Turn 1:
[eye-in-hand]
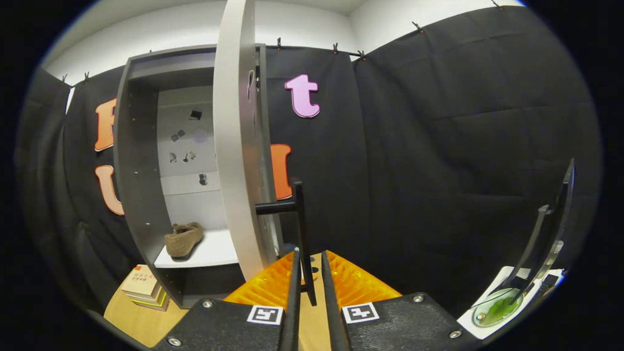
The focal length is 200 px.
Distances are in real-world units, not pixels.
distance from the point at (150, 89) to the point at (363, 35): 127.1 cm
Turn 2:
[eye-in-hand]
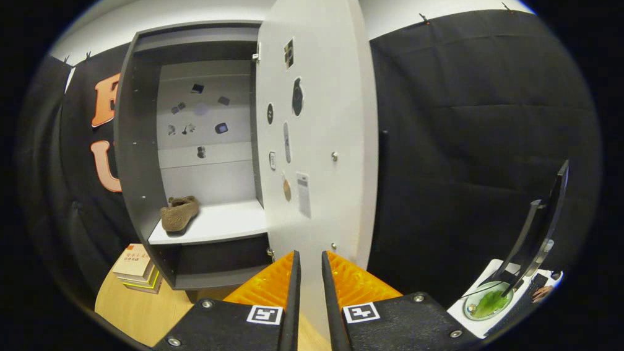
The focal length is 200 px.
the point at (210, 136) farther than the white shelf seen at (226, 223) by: 13.4 cm
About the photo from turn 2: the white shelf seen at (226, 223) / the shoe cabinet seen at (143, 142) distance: 35.6 cm
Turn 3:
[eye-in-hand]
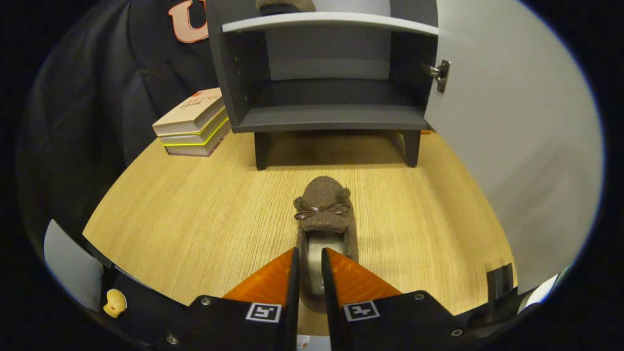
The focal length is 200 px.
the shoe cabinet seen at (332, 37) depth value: 39.6 cm
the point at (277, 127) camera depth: 30.0 cm
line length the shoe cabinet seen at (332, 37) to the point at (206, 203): 52.3 cm
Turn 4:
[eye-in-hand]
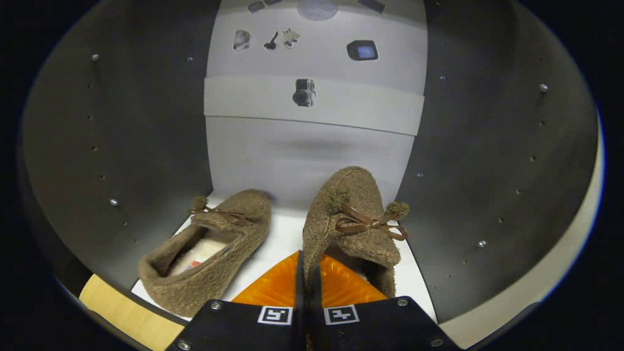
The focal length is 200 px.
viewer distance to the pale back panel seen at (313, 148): 30.1 cm
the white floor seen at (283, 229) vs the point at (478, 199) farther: The white floor seen at (283, 229)
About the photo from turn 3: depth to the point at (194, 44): 52.2 cm
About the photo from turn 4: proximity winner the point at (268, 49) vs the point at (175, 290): The point at (175, 290)
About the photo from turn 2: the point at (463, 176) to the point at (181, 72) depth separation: 12.4 cm
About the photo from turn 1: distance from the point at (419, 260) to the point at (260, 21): 179.5 cm
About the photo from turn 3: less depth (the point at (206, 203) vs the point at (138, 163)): The point at (206, 203)
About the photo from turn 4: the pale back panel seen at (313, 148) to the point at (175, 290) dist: 26.8 cm
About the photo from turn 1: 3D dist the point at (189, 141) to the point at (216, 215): 31.8 cm
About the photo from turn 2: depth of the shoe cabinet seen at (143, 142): 41.2 cm
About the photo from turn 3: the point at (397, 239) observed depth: 25.7 cm
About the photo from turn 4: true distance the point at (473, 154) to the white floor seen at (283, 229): 26.3 cm
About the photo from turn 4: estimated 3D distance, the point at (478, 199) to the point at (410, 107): 19.0 cm
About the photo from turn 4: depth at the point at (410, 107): 26.3 cm
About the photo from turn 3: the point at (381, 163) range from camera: 38.4 cm
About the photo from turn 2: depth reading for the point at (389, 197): 99.3 cm
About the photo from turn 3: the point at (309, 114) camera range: 31.8 cm
